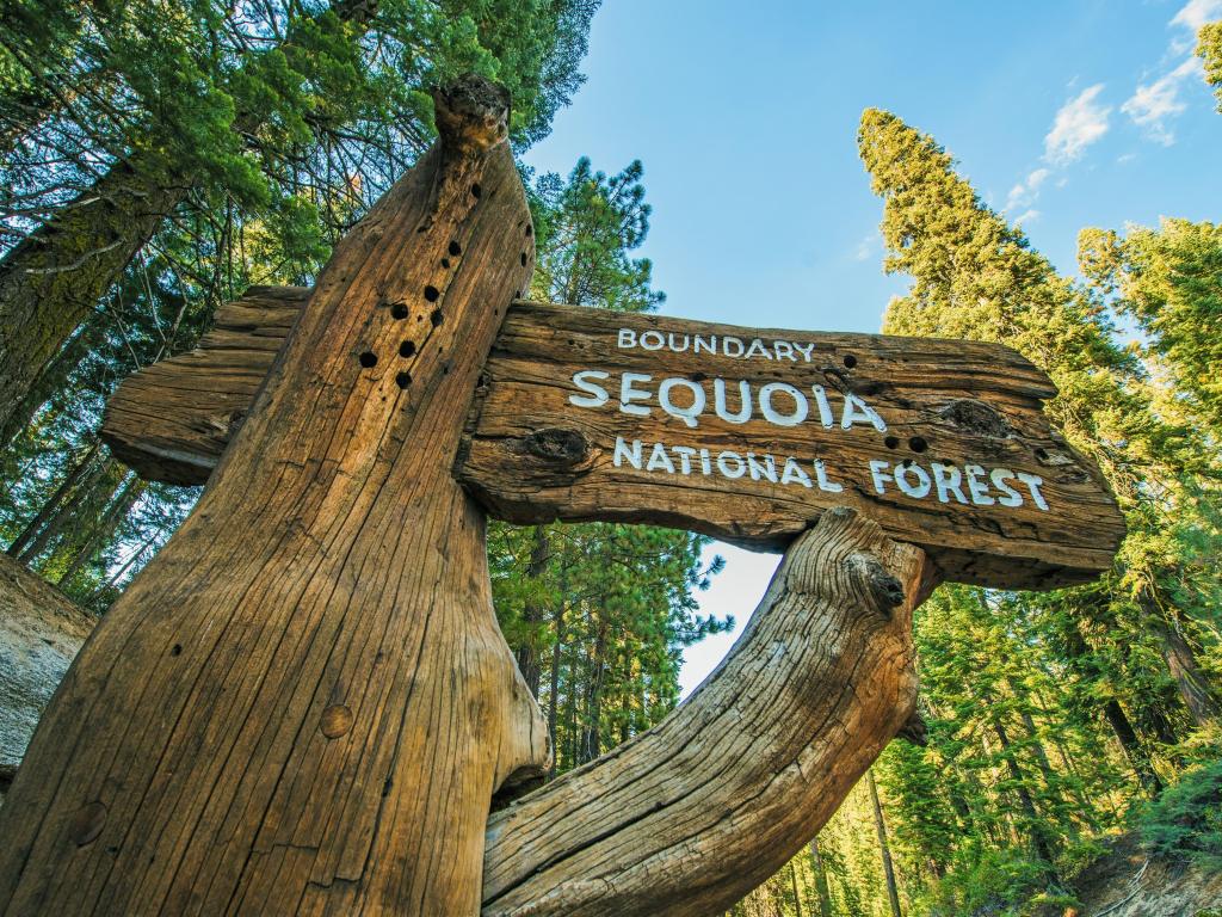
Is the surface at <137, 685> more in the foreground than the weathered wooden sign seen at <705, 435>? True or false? true
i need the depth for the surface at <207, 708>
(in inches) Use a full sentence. The range from the camera to the surface at <207, 708> is 41.0 inches.
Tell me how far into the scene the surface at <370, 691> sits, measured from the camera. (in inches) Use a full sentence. From the look of it, the surface at <370, 691> is 42.7 inches from the camera.
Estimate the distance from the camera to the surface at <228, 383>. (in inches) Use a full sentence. The range from the camera to the surface at <228, 383> is 62.6 inches.
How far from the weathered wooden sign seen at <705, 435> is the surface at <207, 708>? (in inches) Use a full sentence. As the crow flies, the surface at <207, 708> to the weathered wooden sign seen at <705, 435> is 42.1 inches.
